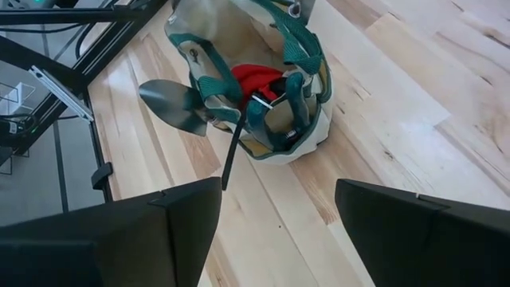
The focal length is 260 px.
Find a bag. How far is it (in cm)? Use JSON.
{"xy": [243, 40], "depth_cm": 36.2}
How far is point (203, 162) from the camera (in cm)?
40.1
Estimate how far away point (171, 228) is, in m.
0.065
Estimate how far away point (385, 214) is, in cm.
7.9
